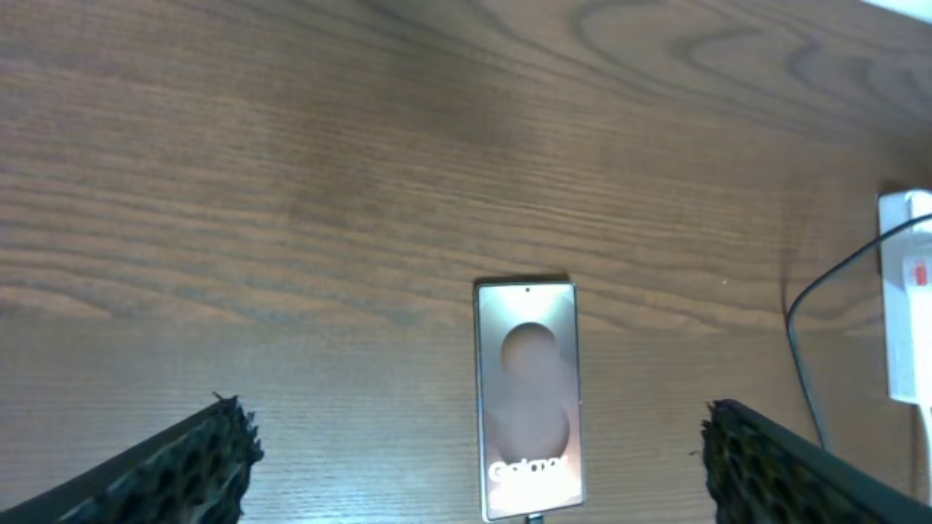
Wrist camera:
<question>Robot, is the phone at (x=526, y=310) under 200 millimetres from your finger tips?</question>
<answer>No</answer>
